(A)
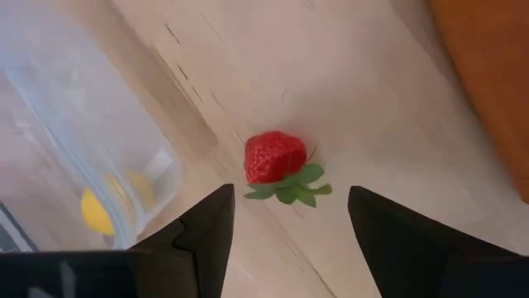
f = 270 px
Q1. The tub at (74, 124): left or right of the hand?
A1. left

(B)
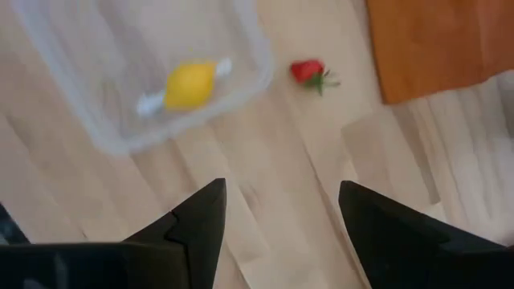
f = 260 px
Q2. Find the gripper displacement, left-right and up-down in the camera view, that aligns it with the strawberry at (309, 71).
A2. right: 45 mm, up: 33 mm

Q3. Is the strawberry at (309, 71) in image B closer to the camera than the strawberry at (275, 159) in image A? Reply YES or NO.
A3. NO

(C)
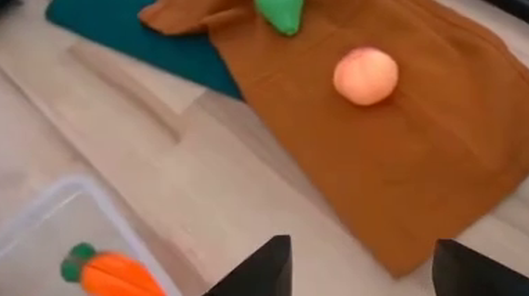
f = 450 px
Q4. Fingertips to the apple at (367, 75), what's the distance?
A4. approx. 302 mm

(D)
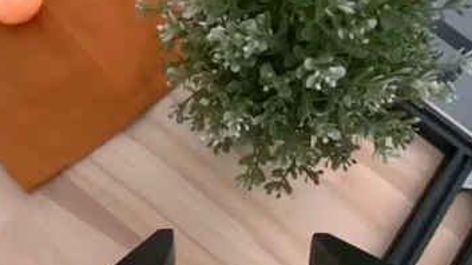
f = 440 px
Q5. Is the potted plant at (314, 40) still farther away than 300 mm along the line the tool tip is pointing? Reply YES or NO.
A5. NO

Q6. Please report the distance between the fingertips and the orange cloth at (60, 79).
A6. approx. 330 mm

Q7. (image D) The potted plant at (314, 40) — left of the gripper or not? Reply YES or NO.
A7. NO

